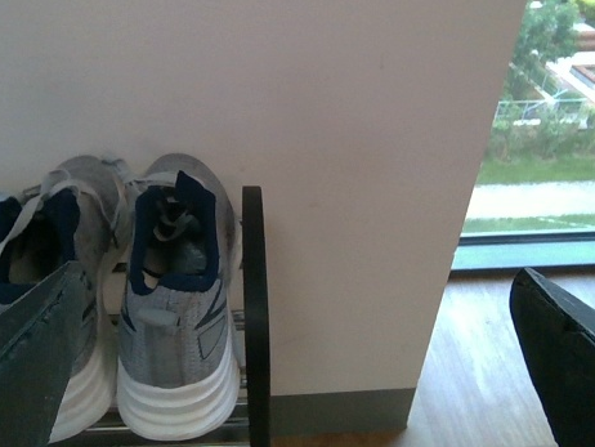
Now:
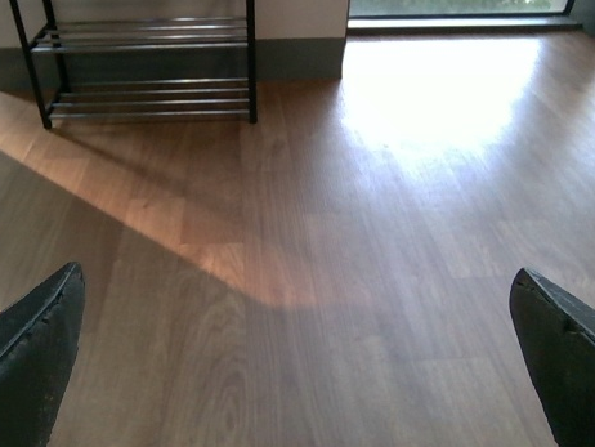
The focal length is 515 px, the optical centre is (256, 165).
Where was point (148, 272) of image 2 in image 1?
hidden
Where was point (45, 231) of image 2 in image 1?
hidden
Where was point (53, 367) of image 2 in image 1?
on the gripper
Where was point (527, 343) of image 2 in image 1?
on the gripper
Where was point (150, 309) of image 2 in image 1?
hidden
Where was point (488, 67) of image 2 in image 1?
hidden
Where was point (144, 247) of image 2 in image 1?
hidden
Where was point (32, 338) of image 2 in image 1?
on the gripper
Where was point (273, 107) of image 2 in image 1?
hidden
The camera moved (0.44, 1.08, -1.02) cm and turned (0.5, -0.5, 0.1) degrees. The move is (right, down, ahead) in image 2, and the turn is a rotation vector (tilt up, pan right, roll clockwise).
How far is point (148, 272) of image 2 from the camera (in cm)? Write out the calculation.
Match in image 1: hidden, so can't triangulate
Depth by eye ≈ 81.1 cm
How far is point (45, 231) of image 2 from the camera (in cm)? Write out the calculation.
Match in image 1: hidden, so can't triangulate
Depth by eye ≈ 89.1 cm
